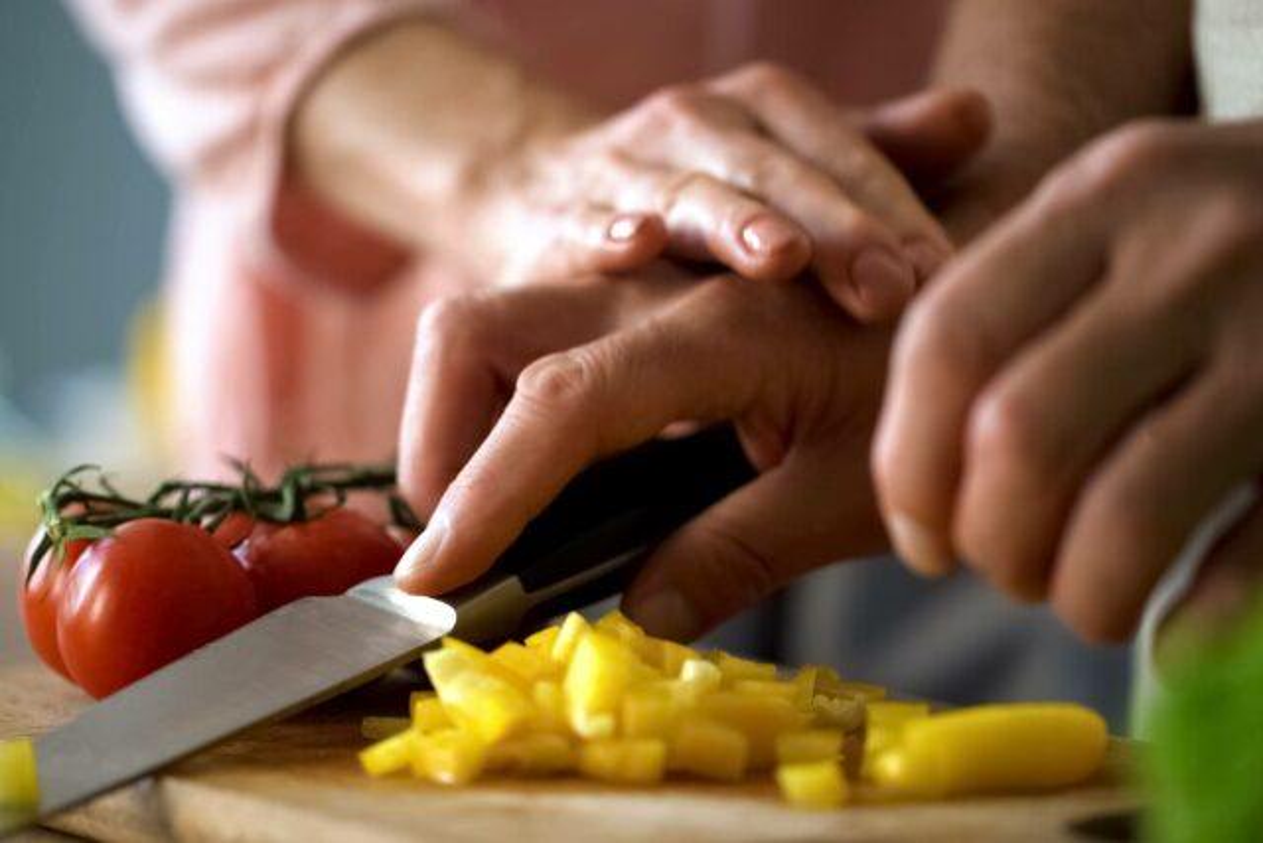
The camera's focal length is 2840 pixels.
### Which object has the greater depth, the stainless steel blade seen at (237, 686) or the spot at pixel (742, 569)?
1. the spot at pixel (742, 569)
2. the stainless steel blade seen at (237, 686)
1

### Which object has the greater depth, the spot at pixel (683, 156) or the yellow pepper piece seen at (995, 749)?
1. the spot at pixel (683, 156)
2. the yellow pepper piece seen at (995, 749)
1

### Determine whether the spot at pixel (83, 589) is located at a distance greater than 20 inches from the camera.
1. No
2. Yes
2

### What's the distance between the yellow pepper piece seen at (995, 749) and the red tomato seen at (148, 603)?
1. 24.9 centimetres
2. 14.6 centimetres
1

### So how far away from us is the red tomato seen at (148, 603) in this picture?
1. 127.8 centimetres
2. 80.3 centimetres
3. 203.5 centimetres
2

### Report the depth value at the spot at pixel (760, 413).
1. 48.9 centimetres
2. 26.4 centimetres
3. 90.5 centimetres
3

